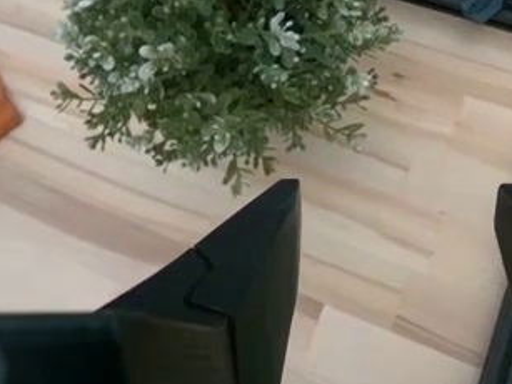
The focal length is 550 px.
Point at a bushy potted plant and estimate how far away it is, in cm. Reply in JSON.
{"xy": [229, 15], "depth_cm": 26.9}
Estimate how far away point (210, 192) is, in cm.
43.0
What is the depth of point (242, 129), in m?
0.275
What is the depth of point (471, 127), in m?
0.421
